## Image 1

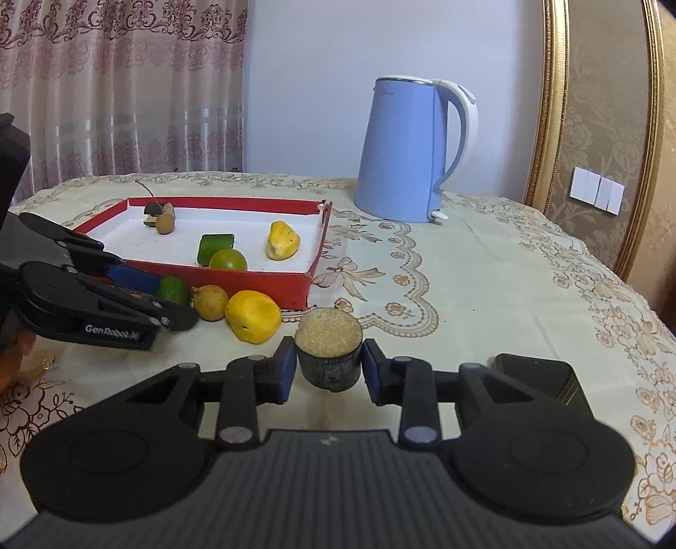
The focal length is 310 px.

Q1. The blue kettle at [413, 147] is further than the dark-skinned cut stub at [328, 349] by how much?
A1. ~30.8 cm.

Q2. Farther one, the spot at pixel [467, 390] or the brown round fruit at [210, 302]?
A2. The brown round fruit at [210, 302].

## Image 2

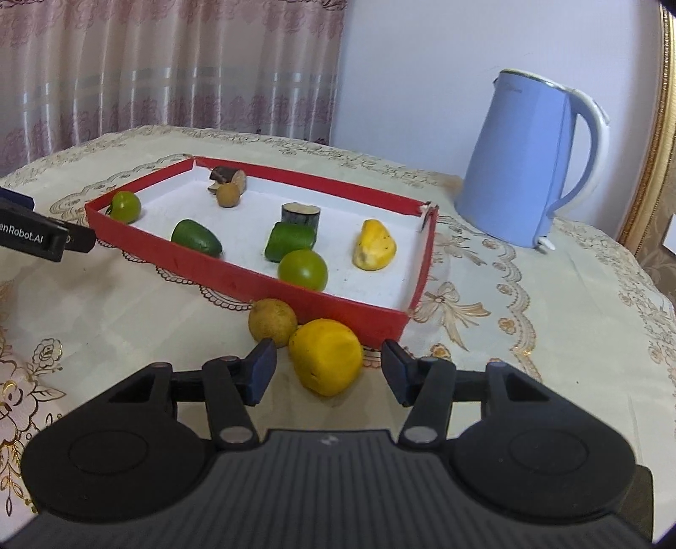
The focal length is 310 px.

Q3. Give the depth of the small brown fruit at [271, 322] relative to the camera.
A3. ~17.6 cm.

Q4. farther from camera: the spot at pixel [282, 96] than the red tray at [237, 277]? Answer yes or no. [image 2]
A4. Yes.

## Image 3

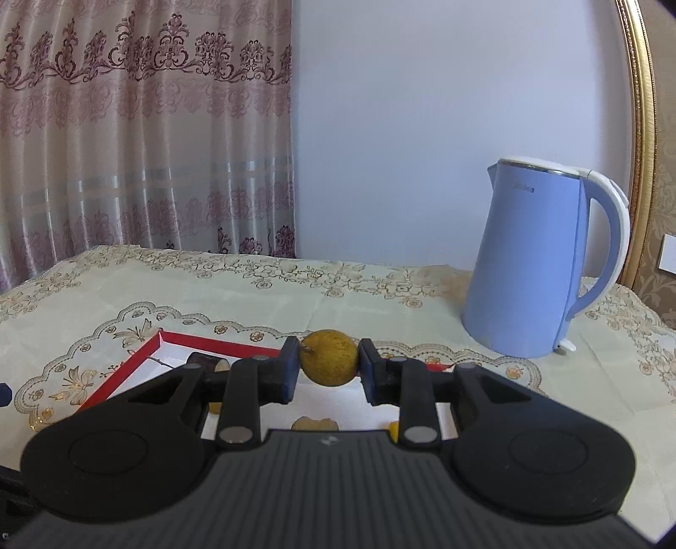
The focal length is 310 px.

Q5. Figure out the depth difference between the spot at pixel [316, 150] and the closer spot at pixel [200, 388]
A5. ~113.9 cm.

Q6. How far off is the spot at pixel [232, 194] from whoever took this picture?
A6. ~117.3 cm.

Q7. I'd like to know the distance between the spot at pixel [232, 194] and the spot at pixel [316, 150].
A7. ~37.6 cm.

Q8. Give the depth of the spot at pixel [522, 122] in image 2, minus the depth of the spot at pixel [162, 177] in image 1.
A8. -35.9 cm.

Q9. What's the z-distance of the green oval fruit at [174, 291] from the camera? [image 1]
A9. ~22.9 cm.

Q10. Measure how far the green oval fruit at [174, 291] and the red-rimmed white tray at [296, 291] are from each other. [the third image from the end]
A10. ~9.9 cm.

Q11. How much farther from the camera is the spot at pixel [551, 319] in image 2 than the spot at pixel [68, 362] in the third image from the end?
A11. 7.2 cm.

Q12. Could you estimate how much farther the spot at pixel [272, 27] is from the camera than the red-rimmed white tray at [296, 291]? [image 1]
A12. ~82.3 cm.

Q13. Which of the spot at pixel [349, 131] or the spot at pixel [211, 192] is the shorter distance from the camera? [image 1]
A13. The spot at pixel [211, 192].

